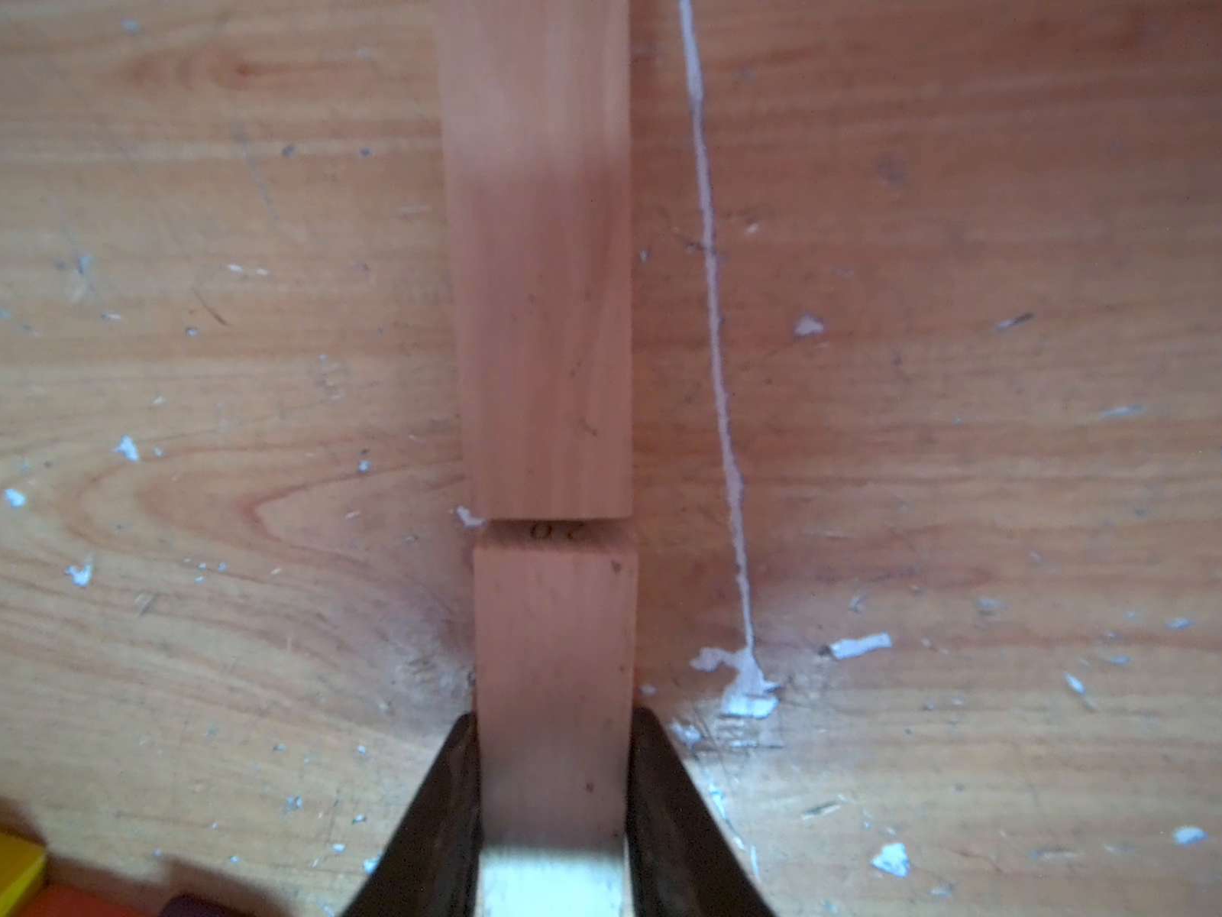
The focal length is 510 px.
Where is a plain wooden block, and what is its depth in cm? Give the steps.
Position in the image: (555, 635)
Opposite edges: (477, 720), (631, 718)
Size in the image = √((631 − 477)² + (720 − 718)²) = 154 px
Actual size ≈ 2.5 cm
Depth = focal length × actual size / size in the image = 510 × 2.5 / 154 = 8.3 cm
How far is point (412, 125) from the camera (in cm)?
7.9
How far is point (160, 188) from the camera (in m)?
0.09
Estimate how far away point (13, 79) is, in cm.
8.3
